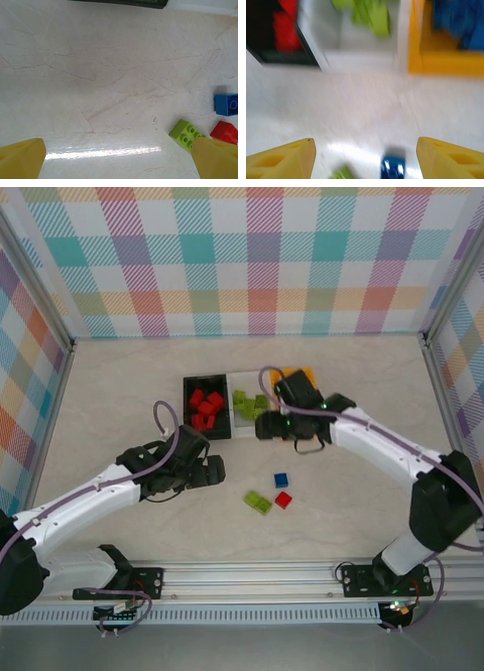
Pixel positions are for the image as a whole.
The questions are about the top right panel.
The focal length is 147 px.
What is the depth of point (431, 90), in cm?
19.6
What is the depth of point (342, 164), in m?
0.237
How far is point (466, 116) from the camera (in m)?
0.183
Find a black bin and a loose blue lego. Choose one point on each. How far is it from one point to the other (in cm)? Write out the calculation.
Black bin: pixel (268, 56), depth ≈ 23.0 cm
Loose blue lego: pixel (393, 168), depth ≈ 19.4 cm
Difference in the image plane ≈ 24.7 cm
Depth difference = 23.0 - 19.4 = 3.6 cm
Total distance = √(difference in the image plane² + depth difference²) = √(24.7² + 3.6²) = 25.0 cm
